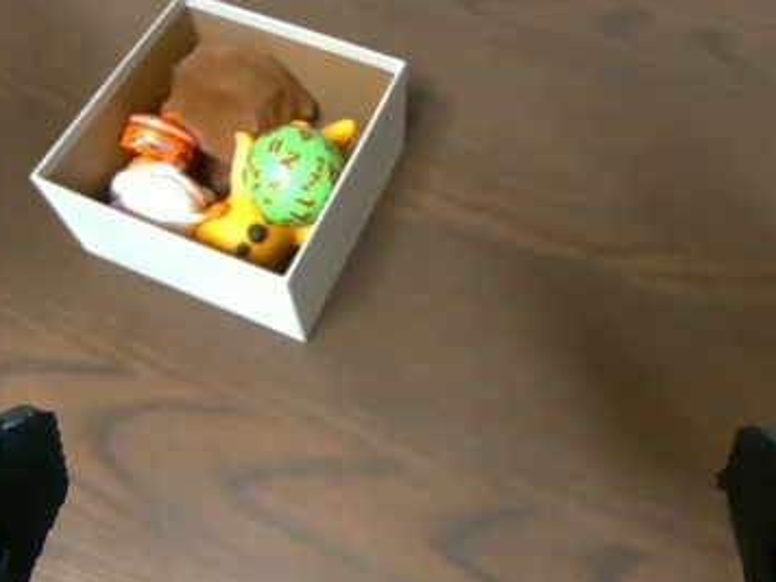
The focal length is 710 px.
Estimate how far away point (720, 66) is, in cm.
62.8
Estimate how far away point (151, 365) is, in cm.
48.9
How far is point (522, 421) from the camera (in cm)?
46.9
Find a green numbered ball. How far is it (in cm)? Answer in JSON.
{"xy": [295, 160], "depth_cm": 43.1}
